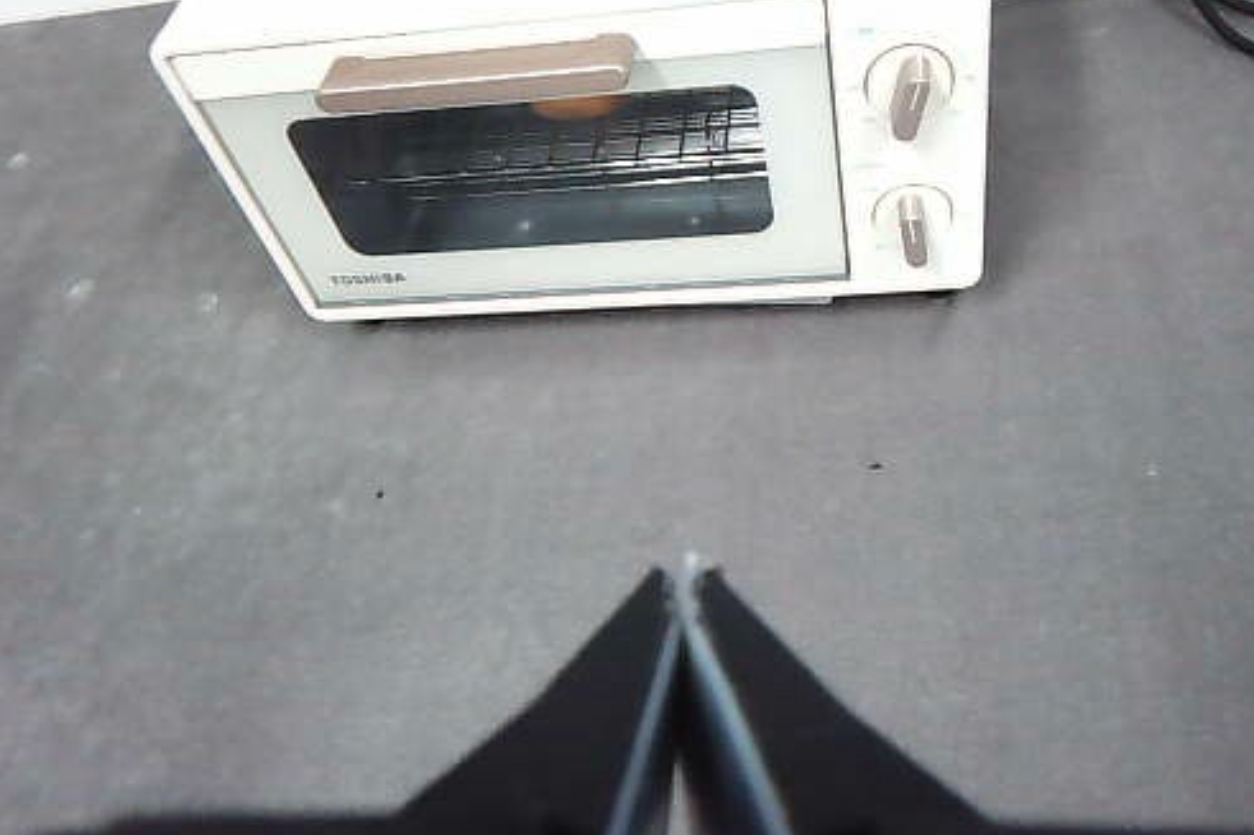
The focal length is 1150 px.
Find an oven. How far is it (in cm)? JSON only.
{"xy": [598, 47], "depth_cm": 47.0}
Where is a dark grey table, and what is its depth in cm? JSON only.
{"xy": [1132, 481], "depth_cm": 51.7}
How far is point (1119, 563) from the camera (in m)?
0.49
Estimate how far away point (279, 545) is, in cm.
56.2
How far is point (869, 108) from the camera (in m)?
0.49
